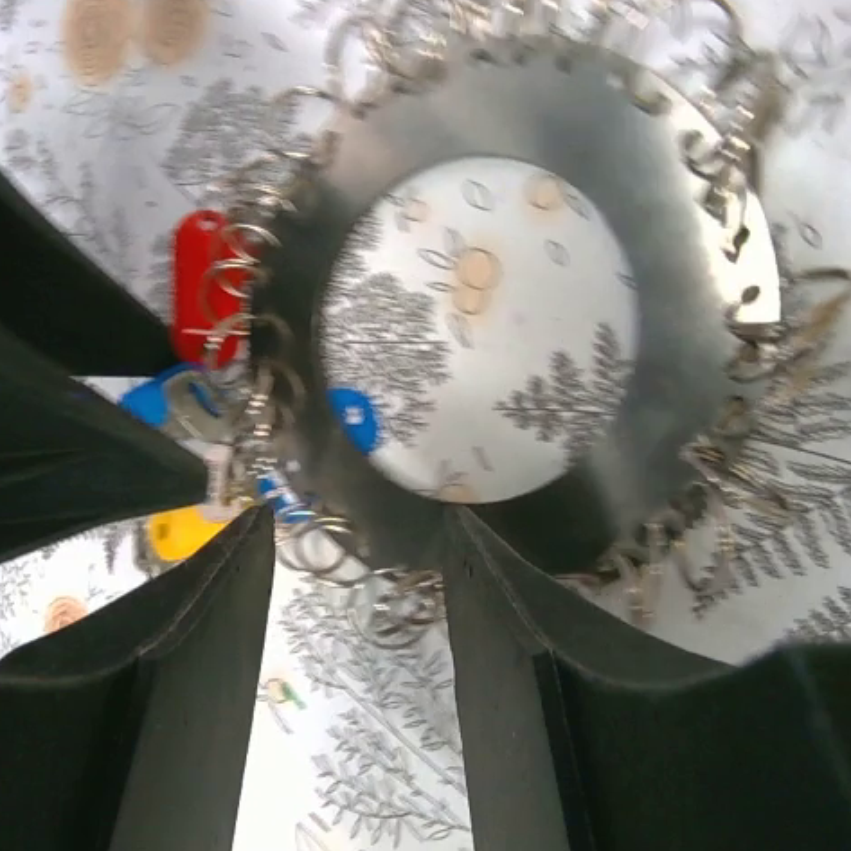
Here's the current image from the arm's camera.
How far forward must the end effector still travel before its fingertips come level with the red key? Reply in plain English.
Close to 4.0 inches.

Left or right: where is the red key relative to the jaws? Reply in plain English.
Going by the photo, left.

